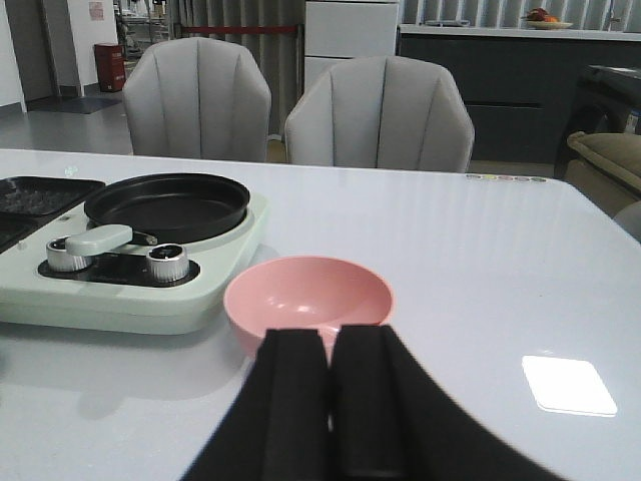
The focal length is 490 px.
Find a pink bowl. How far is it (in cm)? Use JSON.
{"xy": [311, 295], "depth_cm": 43.9}
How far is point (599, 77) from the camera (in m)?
1.927
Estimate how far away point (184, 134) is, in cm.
178.7
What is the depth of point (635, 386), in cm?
39.0
